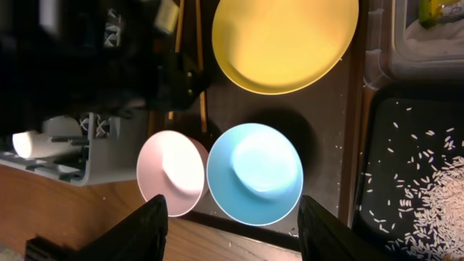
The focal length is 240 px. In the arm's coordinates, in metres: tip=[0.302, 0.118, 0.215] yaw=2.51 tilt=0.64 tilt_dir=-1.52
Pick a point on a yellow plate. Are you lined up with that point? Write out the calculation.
Yellow plate: pixel (283, 38)
Going straight down, the gripper lands at: (301, 168)
Offset right in the picture: about -0.026 m
Offset up in the picture: about 0.167 m
Picture right, in the arm's axes = (cos(yaw), sin(yaw)) = (cos(2.51), sin(2.51)) = (-0.807, 0.590)
Picture up, in the arm's axes = (-sin(yaw), cos(yaw)) = (-0.590, -0.807)
Move = offset right * picture right + offset up * picture up = -0.026 * (-0.807, 0.590) + 0.167 * (-0.590, -0.807) = (-0.078, -0.150) m
Goal = tip + move = (0.302, 0.118) + (-0.078, -0.150) = (0.224, -0.032) m
Distance to move = sqrt((-0.078)^2 + (-0.150)^2) = 0.169 m
Lined up (within 0.02 m)? 0.169 >= 0.02, so no
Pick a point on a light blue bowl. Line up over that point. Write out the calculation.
Light blue bowl: pixel (254, 167)
Going straight down, the gripper lands at: (301, 168)
Offset right in the picture: about -0.067 m
Offset up in the picture: about -0.005 m
Picture right, in the arm's axes = (cos(yaw), sin(yaw)) = (cos(2.51), sin(2.51)) = (-0.807, 0.590)
Picture up, in the arm's axes = (-sin(yaw), cos(yaw)) = (-0.590, -0.807)
Move = offset right * picture right + offset up * picture up = -0.067 * (-0.807, 0.590) + (-0.005) * (-0.590, -0.807) = (0.057, -0.035) m
Goal = tip + move = (0.302, 0.118) + (0.057, -0.035) = (0.359, 0.083) m
Distance to move = sqrt(0.057^2 + (-0.035)^2) = 0.067 m
Already lined up (within 0.02 m)? 0.067 >= 0.02, so no
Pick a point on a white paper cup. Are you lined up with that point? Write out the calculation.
White paper cup: pixel (32, 145)
Going straight down, the gripper lands at: (301, 168)
Offset right in the picture: about -0.423 m
Offset up in the picture: about 0.020 m
Picture right, in the arm's axes = (cos(yaw), sin(yaw)) = (cos(2.51), sin(2.51)) = (-0.807, 0.590)
Picture up, in the arm's axes = (-sin(yaw), cos(yaw)) = (-0.590, -0.807)
Move = offset right * picture right + offset up * picture up = -0.423 * (-0.807, 0.590) + 0.020 * (-0.590, -0.807) = (0.330, -0.266) m
Goal = tip + move = (0.302, 0.118) + (0.330, -0.266) = (0.632, -0.148) m
Distance to move = sqrt(0.330^2 + (-0.266)^2) = 0.424 m
Lined up (within 0.02 m)? 0.424 >= 0.02, so no
